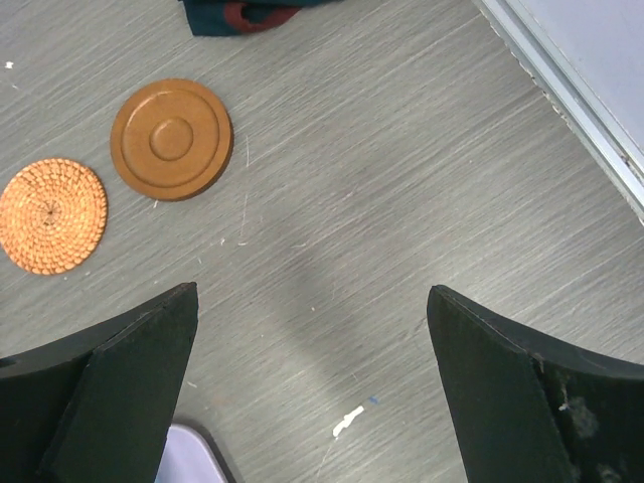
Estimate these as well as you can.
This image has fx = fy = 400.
**What forward advance puts the fingertips level with the woven coaster seen at x=54, y=201?
A) 0.109 meters
B) 0.176 meters**
B

**does the tool need to go right to center on the woven coaster seen at x=54, y=201
A) No
B) Yes**
A

